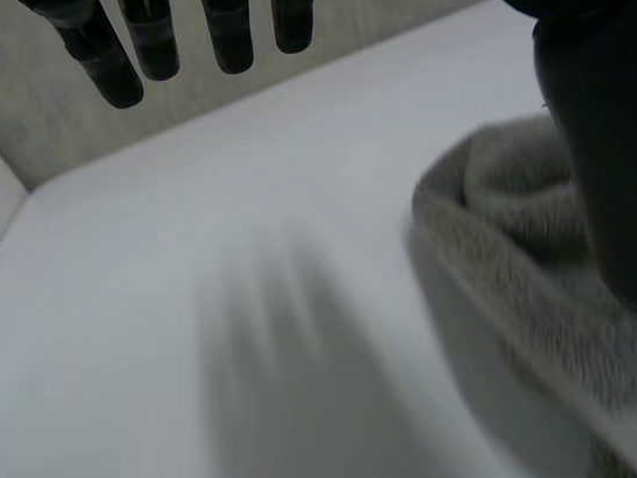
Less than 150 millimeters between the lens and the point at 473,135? Nope
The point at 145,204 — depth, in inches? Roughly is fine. 20 inches
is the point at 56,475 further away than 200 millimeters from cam Yep
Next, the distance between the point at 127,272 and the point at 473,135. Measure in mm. 302 millimeters
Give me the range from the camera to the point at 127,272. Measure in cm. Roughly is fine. 40 centimeters
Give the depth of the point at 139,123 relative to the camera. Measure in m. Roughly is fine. 0.68 meters
